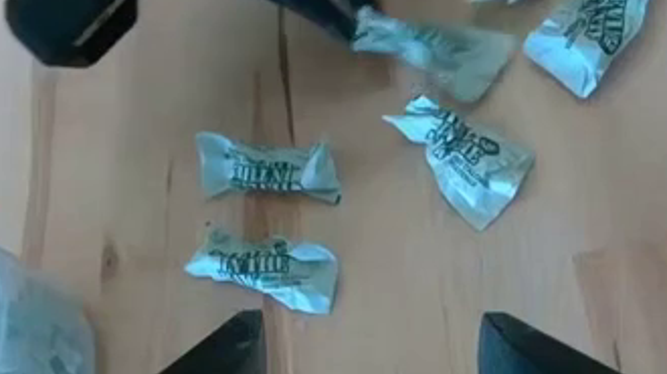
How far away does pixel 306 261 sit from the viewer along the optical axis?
0.224 m

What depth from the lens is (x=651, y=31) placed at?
0.739 ft

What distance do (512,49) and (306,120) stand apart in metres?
0.080

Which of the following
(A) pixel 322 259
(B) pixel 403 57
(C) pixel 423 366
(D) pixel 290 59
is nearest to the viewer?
(C) pixel 423 366

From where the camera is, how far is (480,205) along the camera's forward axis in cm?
21.6

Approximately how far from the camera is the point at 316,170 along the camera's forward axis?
0.767 ft

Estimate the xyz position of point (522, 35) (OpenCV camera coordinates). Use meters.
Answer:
(0.068, -0.054, 0.241)

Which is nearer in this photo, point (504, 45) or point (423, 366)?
point (423, 366)

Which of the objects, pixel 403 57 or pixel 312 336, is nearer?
pixel 312 336

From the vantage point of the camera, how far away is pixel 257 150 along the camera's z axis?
0.816 ft

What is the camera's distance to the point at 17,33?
0.729 feet

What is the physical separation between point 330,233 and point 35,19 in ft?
0.406

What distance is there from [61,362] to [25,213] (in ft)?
0.318

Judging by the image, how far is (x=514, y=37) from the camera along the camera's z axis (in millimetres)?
242

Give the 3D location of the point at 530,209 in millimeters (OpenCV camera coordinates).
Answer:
(63, 7, 212)

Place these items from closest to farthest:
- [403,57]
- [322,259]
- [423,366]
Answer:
[423,366], [322,259], [403,57]

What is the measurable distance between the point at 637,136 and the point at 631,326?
0.203ft

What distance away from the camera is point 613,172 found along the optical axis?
209 millimetres

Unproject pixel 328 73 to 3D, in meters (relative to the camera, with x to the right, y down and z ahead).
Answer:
(-0.002, -0.045, 0.264)

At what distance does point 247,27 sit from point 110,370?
15.5cm

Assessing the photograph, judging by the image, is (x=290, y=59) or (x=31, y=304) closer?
(x=31, y=304)

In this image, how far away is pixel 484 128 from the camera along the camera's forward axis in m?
0.227

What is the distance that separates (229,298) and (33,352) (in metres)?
0.067
